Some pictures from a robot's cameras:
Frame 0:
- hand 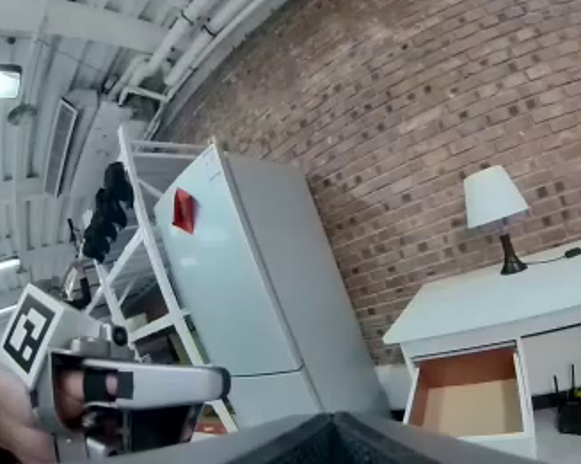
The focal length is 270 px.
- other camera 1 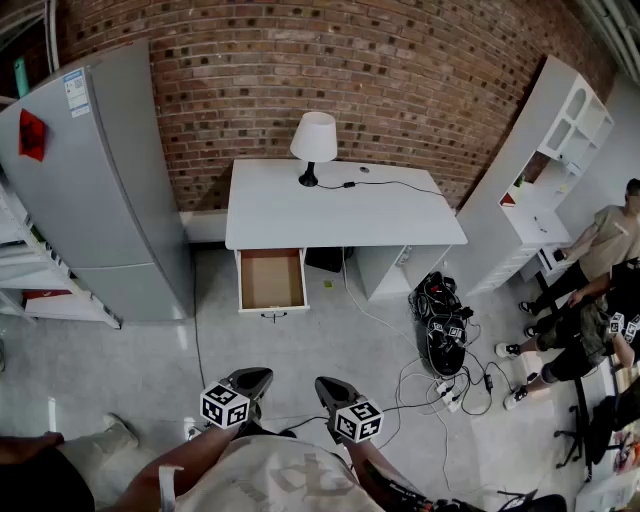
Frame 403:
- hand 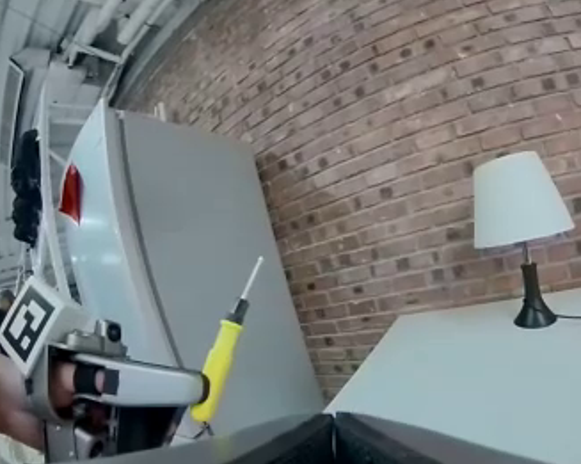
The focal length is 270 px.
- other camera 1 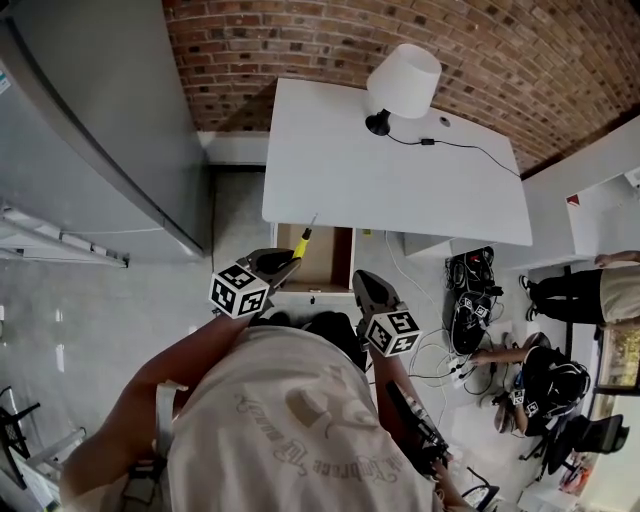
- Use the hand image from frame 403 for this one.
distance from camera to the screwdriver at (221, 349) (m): 0.199
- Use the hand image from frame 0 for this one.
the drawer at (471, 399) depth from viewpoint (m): 0.540
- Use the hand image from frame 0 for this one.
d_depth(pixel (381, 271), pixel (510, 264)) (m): 0.536
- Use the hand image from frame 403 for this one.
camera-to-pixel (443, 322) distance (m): 0.625
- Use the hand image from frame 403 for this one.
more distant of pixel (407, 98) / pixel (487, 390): pixel (407, 98)
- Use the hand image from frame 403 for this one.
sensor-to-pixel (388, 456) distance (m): 0.055
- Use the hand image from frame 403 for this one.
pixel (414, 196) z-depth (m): 0.781
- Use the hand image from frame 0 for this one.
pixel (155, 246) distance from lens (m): 1.242
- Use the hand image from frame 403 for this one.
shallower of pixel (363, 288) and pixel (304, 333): pixel (363, 288)
